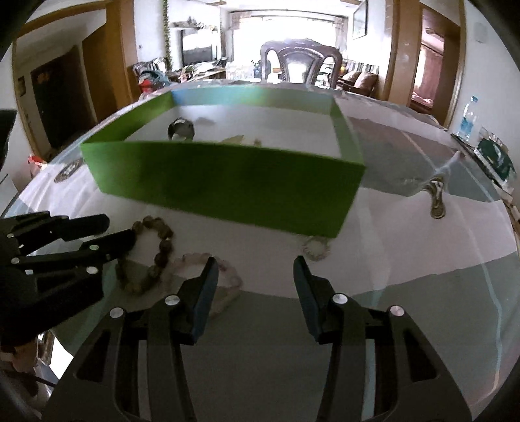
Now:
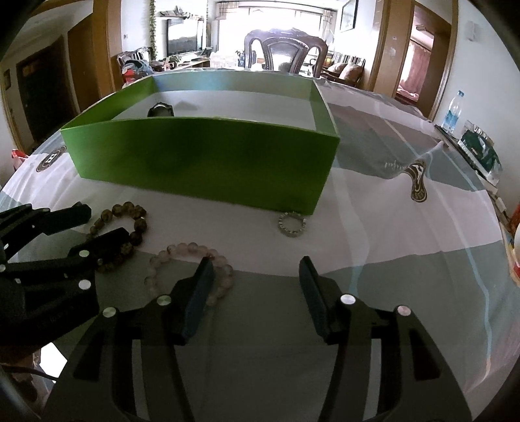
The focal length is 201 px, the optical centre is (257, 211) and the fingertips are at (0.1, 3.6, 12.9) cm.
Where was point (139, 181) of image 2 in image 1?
[161, 200]
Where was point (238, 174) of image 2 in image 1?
[264, 200]
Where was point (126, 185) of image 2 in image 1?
[147, 203]
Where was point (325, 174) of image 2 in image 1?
[350, 200]
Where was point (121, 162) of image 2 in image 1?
[142, 180]
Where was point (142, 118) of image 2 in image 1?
[165, 143]
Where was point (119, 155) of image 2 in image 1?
[140, 173]
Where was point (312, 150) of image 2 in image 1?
[337, 177]
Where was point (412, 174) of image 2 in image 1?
[432, 191]
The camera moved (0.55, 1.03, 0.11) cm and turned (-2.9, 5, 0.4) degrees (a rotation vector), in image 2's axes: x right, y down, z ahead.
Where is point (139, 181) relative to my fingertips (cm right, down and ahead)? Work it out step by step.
In image 1: (161, 200)
Lens distortion: too large to triangulate
Depth ≈ 16.5 cm
Right of the camera ≈ -11.2 cm
Down from the camera ≈ -2.8 cm
Offset = (right, down, depth) - fingertips = (-11.2, -2.8, 16.5) - (0.1, 3.6, 12.9) = (-11.3, -6.4, 3.6) cm
Between the fingers? no
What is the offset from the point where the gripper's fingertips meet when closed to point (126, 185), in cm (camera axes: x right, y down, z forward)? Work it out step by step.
In image 1: (147, 203)
Lens distortion: too large to triangulate
Depth ≈ 17.5 cm
Right of the camera ≈ -13.6 cm
Down from the camera ≈ -2.6 cm
Offset = (right, down, depth) - fingertips = (-13.6, -2.6, 17.5) - (0.1, 3.6, 12.9) = (-13.7, -6.2, 4.6) cm
Between the fingers? no
